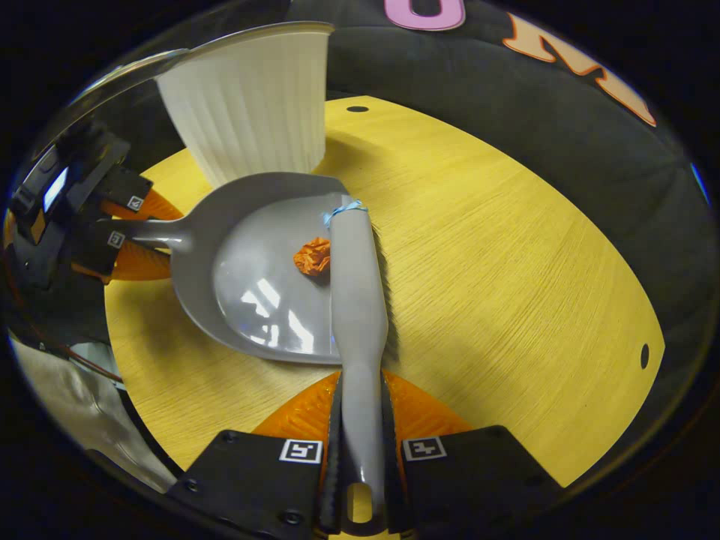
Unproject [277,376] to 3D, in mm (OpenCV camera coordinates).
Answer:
(-61, 87, 157)

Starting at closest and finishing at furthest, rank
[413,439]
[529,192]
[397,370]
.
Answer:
[413,439]
[397,370]
[529,192]

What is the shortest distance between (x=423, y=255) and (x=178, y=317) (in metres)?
0.238

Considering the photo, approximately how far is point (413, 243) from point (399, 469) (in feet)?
0.633

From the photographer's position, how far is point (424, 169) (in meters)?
0.281

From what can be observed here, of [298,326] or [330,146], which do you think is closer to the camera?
[298,326]

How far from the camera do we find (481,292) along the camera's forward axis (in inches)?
7.34

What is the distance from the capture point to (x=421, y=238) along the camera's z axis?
0.218m

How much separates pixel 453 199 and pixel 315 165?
6.71 inches

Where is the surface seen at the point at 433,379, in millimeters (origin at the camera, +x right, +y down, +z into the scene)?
(53, 86, 152)

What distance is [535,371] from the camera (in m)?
0.144

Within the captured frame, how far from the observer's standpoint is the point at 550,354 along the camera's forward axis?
0.492 ft

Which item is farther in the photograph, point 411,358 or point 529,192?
point 529,192

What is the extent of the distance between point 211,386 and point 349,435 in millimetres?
135

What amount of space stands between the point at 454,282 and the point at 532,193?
220 mm

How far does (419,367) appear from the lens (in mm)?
157

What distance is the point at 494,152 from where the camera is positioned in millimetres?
323

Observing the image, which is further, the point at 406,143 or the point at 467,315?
the point at 406,143

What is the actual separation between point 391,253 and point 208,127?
0.701ft

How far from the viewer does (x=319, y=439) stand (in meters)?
0.072

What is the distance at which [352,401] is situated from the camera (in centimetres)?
9.9

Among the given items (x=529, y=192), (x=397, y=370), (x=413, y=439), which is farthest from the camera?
(x=529, y=192)

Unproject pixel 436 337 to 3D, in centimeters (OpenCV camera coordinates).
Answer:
(5.7, 5.5, 16.9)
